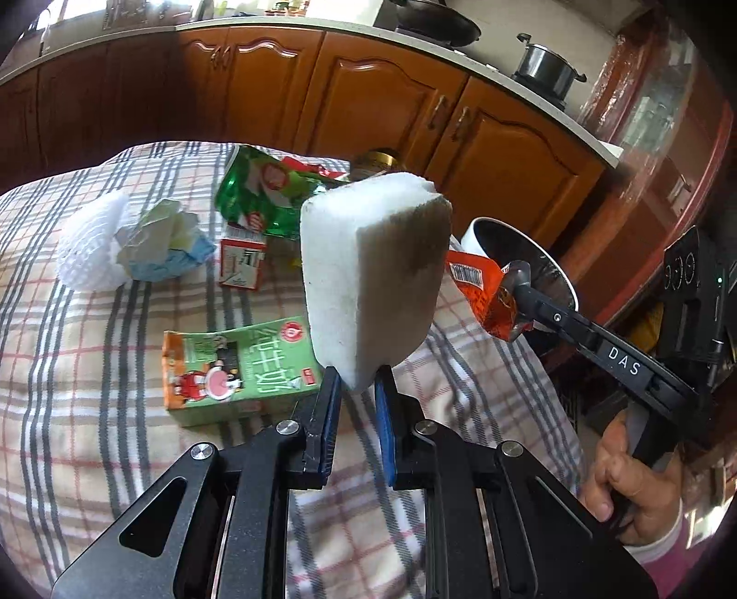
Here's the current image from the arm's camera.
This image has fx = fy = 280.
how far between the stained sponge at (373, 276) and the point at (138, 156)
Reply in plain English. 62.2 cm or so.
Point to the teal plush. The camera can't see the teal plush from here.
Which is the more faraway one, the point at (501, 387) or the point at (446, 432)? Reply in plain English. The more distant is the point at (501, 387).
